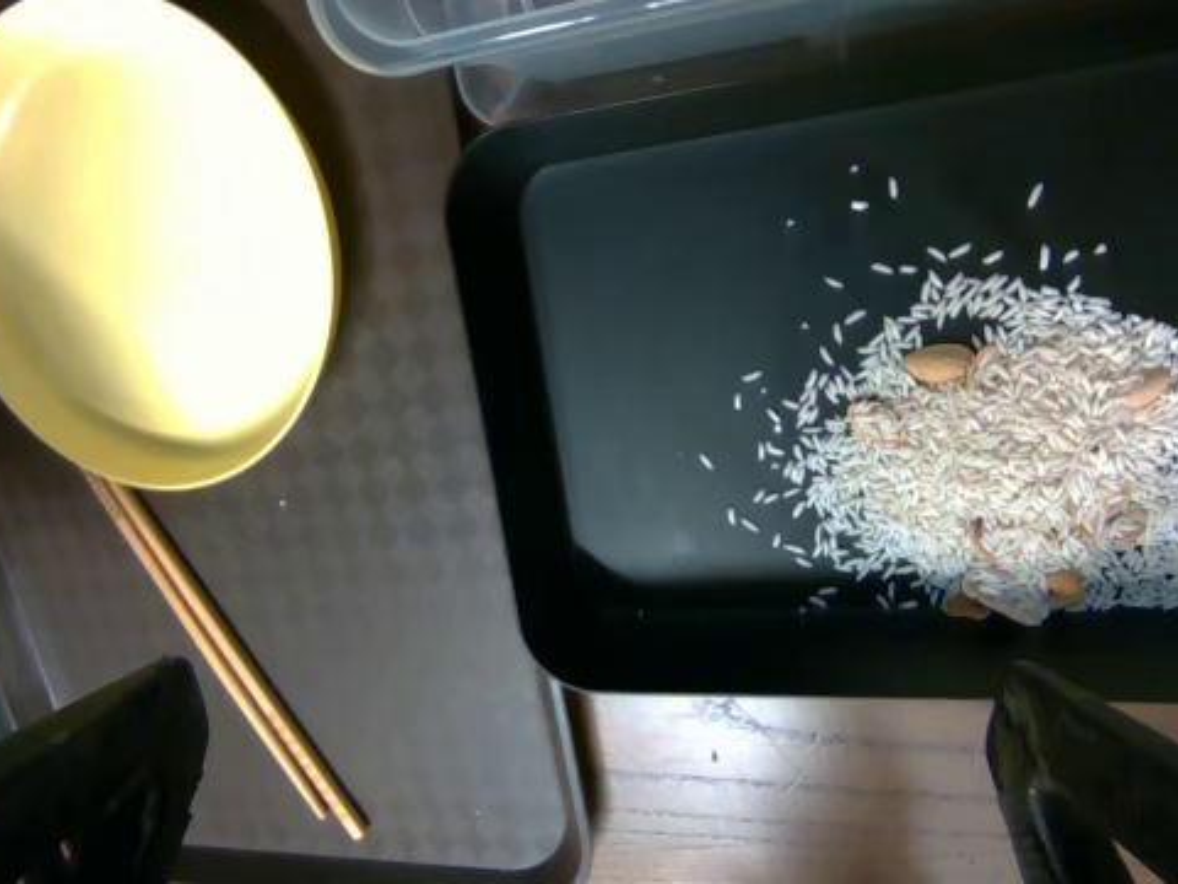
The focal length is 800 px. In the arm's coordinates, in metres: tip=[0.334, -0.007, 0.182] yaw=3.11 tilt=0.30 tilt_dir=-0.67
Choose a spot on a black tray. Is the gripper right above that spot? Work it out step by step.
Black tray: at (639, 273)
Where the gripper would land: (725, 406)
Gap right in the picture ≈ -0.030 m
Gap up in the picture ≈ 0.044 m
Picture right, in the arm's axes = (cos(yaw), sin(yaw)) = (cos(3.11), sin(3.11)) = (-1.000, 0.032)
Picture up, in the arm's axes = (-sin(yaw), cos(yaw)) = (-0.032, -1.000)
Move = gap right × picture right + gap up × picture up = -0.030 × (-1.000, 0.032) + 0.044 × (-0.032, -1.000) = (0.029, -0.045) m
Target = tip + move = (0.334, -0.007) + (0.029, -0.045) = (0.363, -0.052) m
Length of the move = √(0.029² + (-0.045)²) = 0.054 m
Lined up (within 0.02 m)? 0.054 ≥ 0.02, so no
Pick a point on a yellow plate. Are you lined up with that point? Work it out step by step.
Yellow plate: at (133, 236)
Where the gripper would land: (725, 406)
Gap right in the picture ≈ -0.235 m
Gap up in the picture ≈ 0.057 m
Picture right, in the arm's axes = (cos(yaw), sin(yaw)) = (cos(3.11), sin(3.11)) = (-1.000, 0.032)
Picture up, in the arm's axes = (-sin(yaw), cos(yaw)) = (-0.032, -1.000)
Move = gap right × picture right + gap up × picture up = -0.235 × (-1.000, 0.032) + 0.057 × (-0.032, -1.000) = (0.233, -0.065) m
Target = tip + move = (0.334, -0.007) + (0.233, -0.065) = (0.567, -0.072) m
Length of the move = √(0.233² + (-0.065)²) = 0.242 m
Lined up (within 0.02 m)? 0.242 ≥ 0.02, so no
